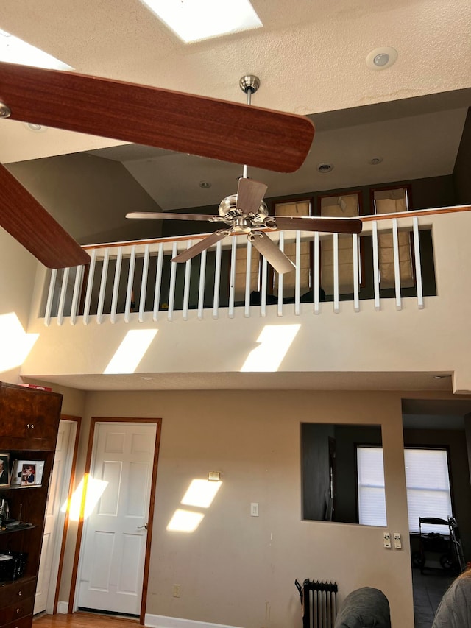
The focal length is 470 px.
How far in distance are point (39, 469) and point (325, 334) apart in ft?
9.39

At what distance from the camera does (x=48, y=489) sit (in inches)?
169

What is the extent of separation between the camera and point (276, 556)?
4.85 meters

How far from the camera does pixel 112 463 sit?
5.66m

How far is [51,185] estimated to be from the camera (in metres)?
5.29

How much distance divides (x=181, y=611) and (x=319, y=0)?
216 inches

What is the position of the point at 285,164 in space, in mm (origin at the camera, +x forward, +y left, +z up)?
(1196, -127, 383)

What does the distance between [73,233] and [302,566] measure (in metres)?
4.50

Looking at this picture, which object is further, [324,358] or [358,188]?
[358,188]

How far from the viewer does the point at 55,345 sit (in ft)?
14.8

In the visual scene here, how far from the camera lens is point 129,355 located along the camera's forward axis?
4.28 metres

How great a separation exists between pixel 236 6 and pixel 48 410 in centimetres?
367

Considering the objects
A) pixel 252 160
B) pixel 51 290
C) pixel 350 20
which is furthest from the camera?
pixel 51 290

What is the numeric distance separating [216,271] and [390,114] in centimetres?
311

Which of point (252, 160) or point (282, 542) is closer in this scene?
point (252, 160)

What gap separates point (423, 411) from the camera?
20.6 feet

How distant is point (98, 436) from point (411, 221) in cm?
435

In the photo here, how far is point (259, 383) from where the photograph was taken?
4660 mm

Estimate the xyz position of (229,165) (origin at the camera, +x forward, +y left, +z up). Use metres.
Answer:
(6.54, 0.08, 2.08)

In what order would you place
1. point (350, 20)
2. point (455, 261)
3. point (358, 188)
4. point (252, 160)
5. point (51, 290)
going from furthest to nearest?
point (358, 188) > point (51, 290) > point (455, 261) > point (350, 20) > point (252, 160)

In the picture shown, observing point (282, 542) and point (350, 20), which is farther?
point (282, 542)

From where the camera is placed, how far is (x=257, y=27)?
2156 millimetres

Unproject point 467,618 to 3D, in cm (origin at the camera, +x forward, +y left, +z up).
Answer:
(217, -108, -142)
